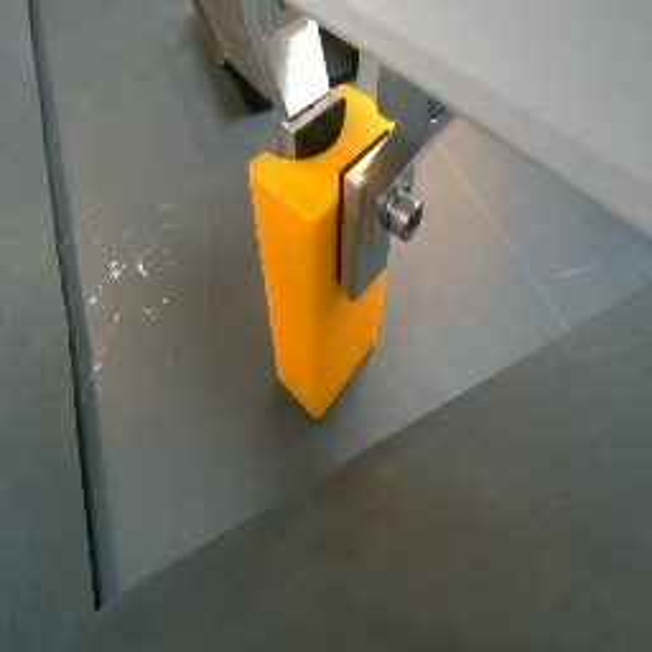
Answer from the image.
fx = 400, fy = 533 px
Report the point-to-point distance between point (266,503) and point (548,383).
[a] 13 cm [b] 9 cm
[a] 13 cm
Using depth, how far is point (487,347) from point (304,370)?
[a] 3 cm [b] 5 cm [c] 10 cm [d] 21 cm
[c] 10 cm
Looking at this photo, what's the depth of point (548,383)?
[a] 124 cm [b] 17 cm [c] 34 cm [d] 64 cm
[b] 17 cm
